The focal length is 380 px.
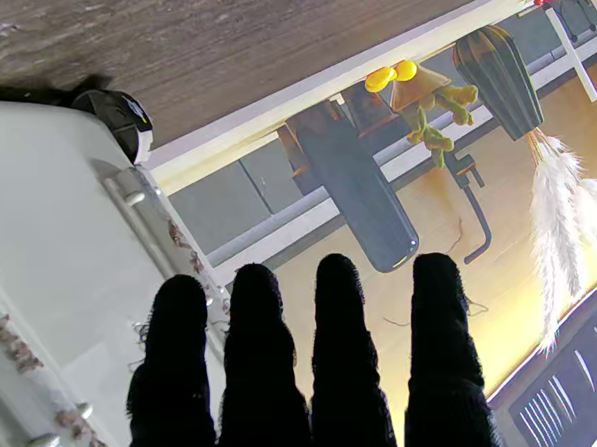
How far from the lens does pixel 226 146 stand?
490mm

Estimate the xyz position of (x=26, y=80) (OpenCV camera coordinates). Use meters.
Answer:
(-0.166, -0.087, 0.238)

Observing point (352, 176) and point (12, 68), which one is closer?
point (12, 68)

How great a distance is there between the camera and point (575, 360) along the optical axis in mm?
580

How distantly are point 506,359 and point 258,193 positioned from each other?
44.9 centimetres

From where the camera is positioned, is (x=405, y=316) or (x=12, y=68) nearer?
(x=12, y=68)

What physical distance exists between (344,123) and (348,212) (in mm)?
131

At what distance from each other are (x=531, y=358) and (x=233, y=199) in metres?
0.511

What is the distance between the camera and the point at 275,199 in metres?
0.533

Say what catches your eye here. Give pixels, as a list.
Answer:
- suitcase shell [10, 255]

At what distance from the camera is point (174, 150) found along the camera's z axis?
47.4 centimetres

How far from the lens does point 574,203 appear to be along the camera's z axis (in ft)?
2.027

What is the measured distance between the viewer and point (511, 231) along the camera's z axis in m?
0.591

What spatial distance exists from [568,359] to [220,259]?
0.562 metres

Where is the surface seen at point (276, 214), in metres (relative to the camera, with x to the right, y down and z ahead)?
(-0.030, -0.013, 0.531)

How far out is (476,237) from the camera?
57.6 cm

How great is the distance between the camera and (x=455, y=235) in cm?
56.9
